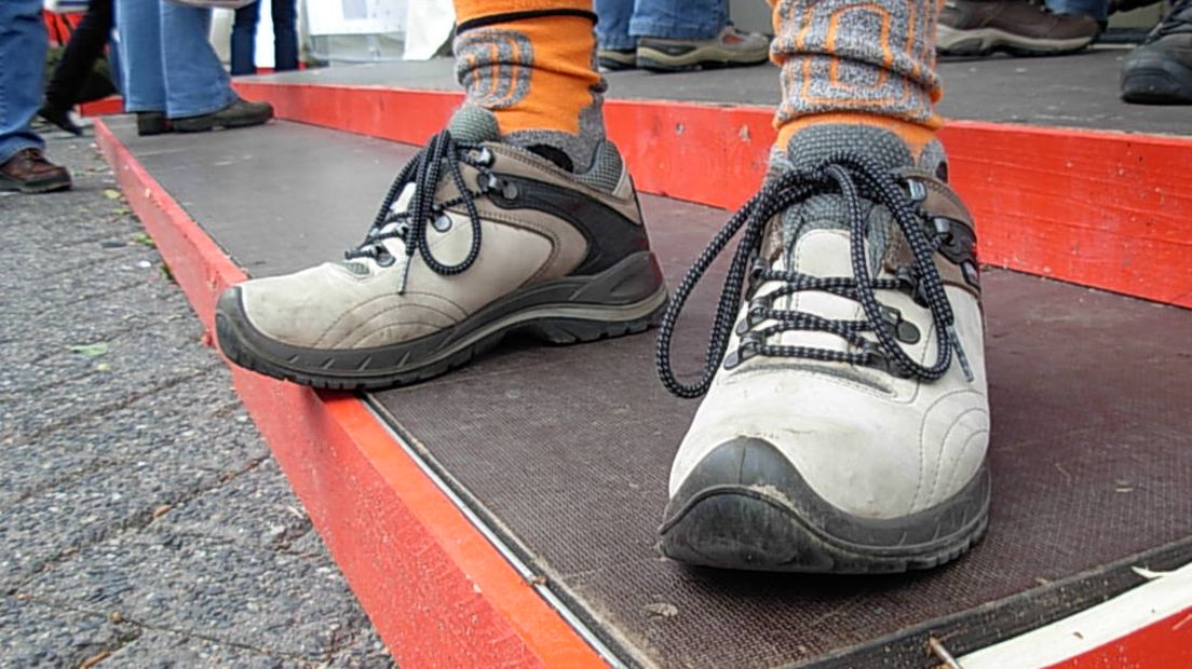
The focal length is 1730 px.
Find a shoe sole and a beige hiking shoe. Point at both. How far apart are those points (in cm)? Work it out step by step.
Shoe sole: at (456, 338), depth: about 107.6 cm
Beige hiking shoe: at (459, 270), depth: about 105.8 cm
Offset in the image plane: about 4.2 cm
Depth offset = 107.6 - 105.8 = 1.8 cm
Distance = sqrt(offset in the image plane^2 + depth offset^2) = sqrt(4.2^2 + 1.8^2) = 4.6 cm
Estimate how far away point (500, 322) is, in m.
1.099
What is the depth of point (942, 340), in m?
0.848
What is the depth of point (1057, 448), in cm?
90.6
